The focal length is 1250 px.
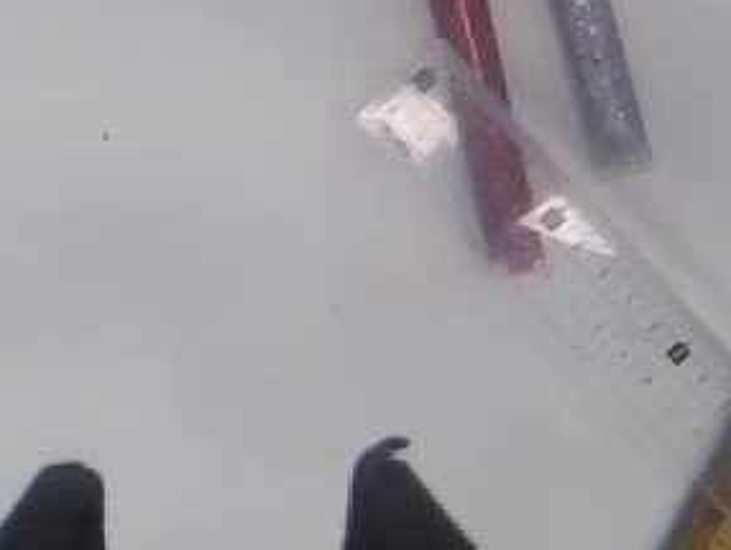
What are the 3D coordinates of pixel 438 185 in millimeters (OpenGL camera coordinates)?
(19, 24, -337)

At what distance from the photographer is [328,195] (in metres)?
0.332

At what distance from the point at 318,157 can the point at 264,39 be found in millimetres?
34

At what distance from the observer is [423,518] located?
10.7 centimetres

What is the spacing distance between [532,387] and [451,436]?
0.085 feet

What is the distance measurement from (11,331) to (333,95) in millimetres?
105

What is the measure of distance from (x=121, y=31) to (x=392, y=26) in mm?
70

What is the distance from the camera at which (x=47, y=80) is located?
313 millimetres

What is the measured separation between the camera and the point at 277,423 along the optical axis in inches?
13.39

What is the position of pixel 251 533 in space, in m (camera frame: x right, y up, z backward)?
(-0.031, -0.070, -0.344)

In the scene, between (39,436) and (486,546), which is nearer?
(39,436)

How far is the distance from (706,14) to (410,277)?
103 millimetres

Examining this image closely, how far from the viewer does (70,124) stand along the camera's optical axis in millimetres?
316

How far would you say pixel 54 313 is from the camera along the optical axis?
323mm

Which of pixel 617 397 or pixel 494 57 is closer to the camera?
pixel 494 57

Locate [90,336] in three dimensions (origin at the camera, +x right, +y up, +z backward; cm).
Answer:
(-7.2, -1.6, -32.6)

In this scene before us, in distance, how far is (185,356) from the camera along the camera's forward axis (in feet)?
1.089

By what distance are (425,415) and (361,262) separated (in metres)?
0.046

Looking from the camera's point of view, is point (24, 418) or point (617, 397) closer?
point (24, 418)

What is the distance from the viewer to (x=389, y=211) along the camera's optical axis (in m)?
0.336

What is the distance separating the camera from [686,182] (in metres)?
0.350
